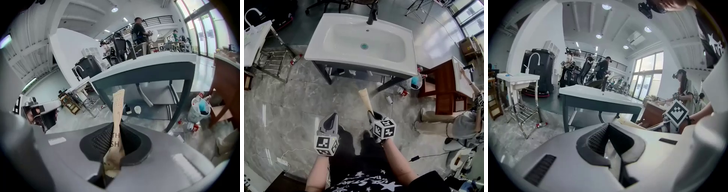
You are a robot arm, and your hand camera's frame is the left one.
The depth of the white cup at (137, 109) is 67.1 cm.
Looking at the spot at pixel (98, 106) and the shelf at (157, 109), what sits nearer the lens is the shelf at (157, 109).
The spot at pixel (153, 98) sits 47.2 cm from the camera.
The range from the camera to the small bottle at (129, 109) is 71.1 cm.
